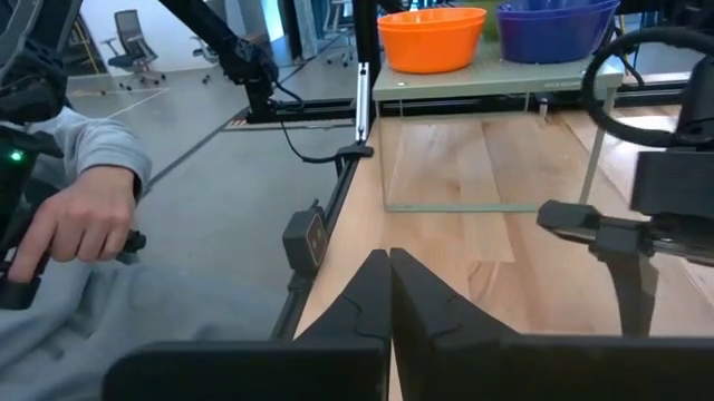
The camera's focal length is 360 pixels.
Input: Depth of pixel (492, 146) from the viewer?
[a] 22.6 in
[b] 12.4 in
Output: [a] 22.6 in
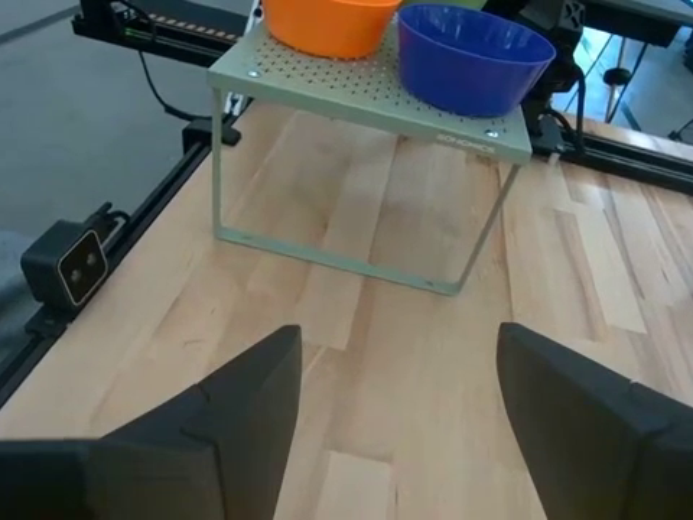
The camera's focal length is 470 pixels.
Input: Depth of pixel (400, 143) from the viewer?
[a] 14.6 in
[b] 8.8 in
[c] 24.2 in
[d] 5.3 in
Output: [c] 24.2 in
